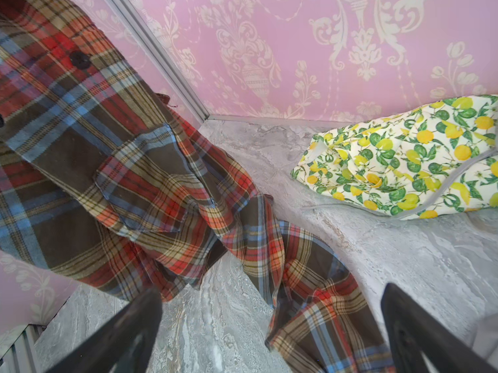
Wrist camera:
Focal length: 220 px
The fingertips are 28.2 cm off the work surface.
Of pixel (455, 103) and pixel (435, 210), pixel (455, 103) is higher.
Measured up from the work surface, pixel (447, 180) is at 4.9 cm.
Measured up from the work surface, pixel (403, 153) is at 6.7 cm.
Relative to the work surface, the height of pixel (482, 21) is 17.1 cm.
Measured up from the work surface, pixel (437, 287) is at 0.0 cm.
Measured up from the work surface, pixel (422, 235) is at 0.0 cm.
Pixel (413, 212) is 3.3 cm above the work surface.
